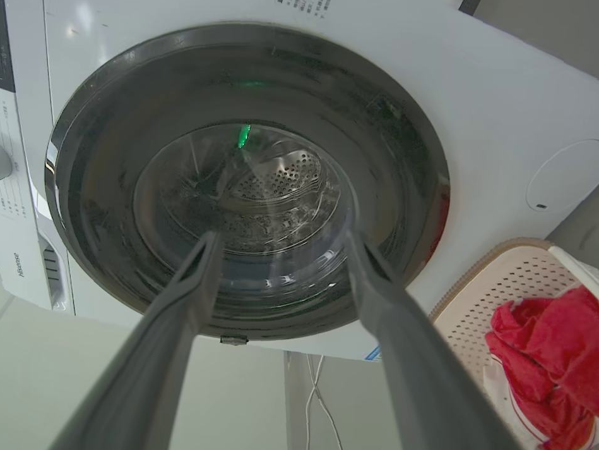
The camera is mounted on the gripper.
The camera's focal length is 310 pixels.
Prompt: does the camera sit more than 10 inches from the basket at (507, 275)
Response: yes

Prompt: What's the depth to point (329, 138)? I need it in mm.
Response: 334 millimeters

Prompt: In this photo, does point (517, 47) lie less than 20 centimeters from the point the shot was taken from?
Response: no

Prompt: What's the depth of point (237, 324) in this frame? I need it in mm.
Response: 530 millimeters

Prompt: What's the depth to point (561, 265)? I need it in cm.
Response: 42.4 centimeters

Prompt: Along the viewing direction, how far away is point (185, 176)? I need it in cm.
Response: 39.7 centimeters

